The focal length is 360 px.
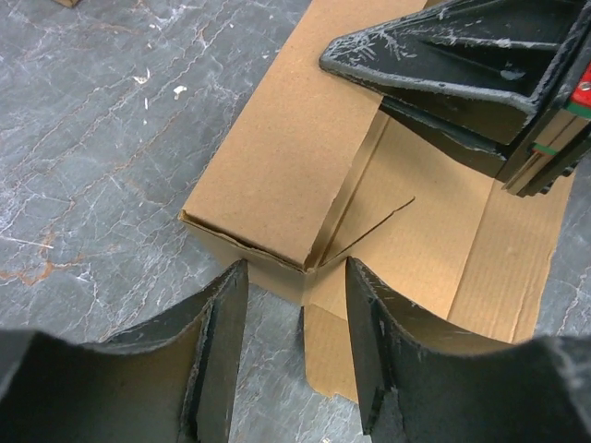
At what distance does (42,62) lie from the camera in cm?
22.4

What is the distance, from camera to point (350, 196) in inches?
9.32

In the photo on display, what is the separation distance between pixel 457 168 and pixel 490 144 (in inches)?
5.32

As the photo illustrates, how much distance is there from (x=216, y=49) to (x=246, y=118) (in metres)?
0.144

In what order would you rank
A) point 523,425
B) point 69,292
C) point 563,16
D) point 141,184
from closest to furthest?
1. point 523,425
2. point 563,16
3. point 69,292
4. point 141,184

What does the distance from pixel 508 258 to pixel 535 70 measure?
167 millimetres

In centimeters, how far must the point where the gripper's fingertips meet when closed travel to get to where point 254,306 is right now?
7.5

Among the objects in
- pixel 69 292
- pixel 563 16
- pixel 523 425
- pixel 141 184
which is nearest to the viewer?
pixel 523 425

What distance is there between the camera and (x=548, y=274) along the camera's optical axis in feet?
0.836

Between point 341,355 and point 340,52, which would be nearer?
point 340,52

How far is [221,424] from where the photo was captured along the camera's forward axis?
0.099 m

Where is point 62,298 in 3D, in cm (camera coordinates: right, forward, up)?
(-13.0, 19.5, -4.2)

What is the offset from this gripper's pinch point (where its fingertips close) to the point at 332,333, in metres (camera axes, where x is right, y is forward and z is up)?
(0.021, 0.064, -0.046)

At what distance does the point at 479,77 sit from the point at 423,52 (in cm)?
2.2

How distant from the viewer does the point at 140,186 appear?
21.7 cm

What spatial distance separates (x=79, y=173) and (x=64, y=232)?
0.118 feet

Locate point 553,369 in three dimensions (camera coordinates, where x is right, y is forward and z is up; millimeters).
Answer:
(23, 33, -14)

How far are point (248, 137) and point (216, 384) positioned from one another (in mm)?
83

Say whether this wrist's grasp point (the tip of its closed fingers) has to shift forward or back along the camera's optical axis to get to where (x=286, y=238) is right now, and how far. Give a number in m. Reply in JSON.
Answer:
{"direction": "back", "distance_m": 0.031}

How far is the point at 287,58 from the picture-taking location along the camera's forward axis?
14.7cm

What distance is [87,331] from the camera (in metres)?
0.194

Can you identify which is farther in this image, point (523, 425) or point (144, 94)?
point (144, 94)

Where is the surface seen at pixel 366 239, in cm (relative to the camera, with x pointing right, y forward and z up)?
(4.1, 23.1, -1.1)

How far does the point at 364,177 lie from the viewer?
24.2 cm

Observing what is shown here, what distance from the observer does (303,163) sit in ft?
0.422

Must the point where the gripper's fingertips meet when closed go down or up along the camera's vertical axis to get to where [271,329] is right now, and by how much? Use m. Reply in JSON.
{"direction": "down", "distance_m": 0.043}

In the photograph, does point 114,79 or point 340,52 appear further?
point 114,79
